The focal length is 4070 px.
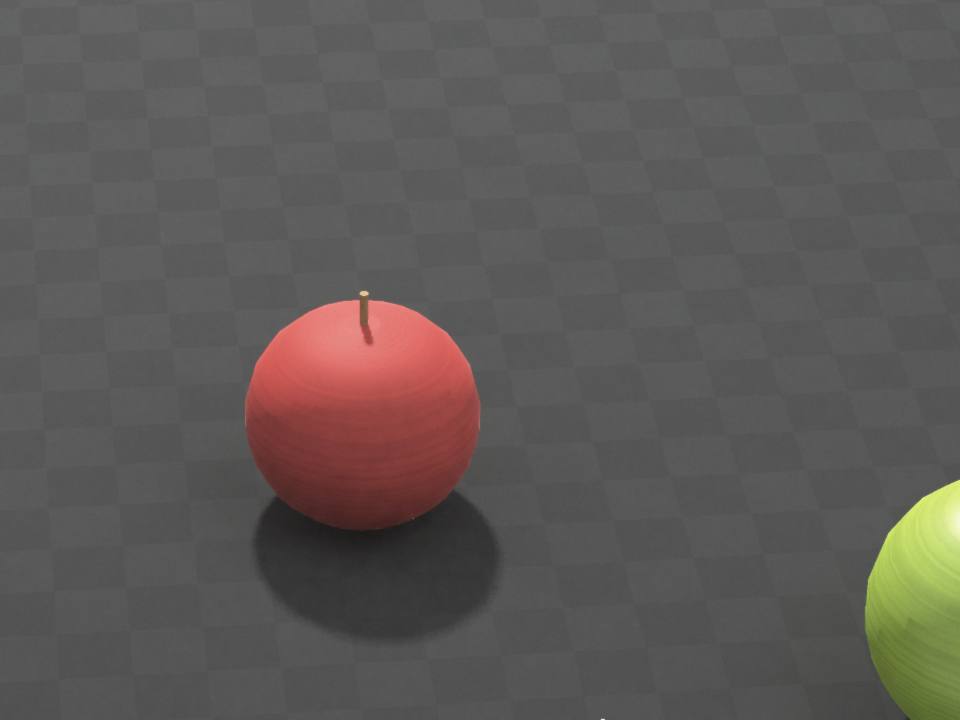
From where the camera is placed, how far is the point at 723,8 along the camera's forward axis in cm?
145.0

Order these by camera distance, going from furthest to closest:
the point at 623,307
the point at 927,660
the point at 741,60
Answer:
the point at 741,60 > the point at 623,307 > the point at 927,660

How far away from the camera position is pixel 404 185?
4.401 feet

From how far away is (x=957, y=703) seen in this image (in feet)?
3.490

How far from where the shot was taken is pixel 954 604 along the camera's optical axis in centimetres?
105.8

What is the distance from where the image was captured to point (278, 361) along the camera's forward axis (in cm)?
115.4

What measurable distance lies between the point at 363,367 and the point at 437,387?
0.022 m

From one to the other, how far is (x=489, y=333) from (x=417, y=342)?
0.116m

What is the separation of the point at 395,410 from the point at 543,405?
0.104m

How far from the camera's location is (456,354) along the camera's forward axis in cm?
116.3

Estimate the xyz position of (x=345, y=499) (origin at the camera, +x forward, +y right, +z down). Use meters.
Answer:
(1.149, -0.038, 0.039)

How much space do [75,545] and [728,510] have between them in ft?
0.625

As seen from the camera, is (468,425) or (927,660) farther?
(468,425)

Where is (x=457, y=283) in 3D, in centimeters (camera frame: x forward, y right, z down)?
(129.2, -0.7, -2.4)

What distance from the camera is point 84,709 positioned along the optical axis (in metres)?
1.105

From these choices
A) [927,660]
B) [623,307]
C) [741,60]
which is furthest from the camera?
[741,60]

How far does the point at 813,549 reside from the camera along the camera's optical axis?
1176mm

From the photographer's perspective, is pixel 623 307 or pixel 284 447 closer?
pixel 284 447

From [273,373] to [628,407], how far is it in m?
0.133

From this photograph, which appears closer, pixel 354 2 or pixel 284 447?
pixel 284 447

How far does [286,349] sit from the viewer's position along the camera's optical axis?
1.155m

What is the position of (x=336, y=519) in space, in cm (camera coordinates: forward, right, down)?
(115.8, -4.1, 4.5)

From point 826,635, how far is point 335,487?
144 millimetres
